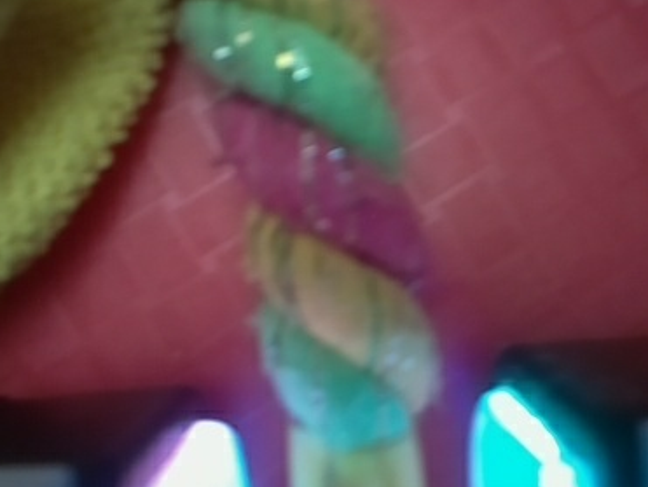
Operator: How much distance separates the camera from point (477,68)?
Robot: around 6.6 cm
Operator: How far back from the lens is point (531,107)?
Robot: around 6.5 cm
Operator: what depth is point (369,325) at
Robot: around 5.0 cm
Operator: How far does the camera sit from point (544,156)?
Robot: around 6.5 cm
Operator: How far off is point (355,276) from whoever took this picture?
Robot: around 5.0 cm
Operator: Checking: how far is point (441,145) from my camera right now?
Robot: around 6.6 cm
Operator: How far are point (268,213) and point (477,68) from each other?
Robot: around 3.2 cm
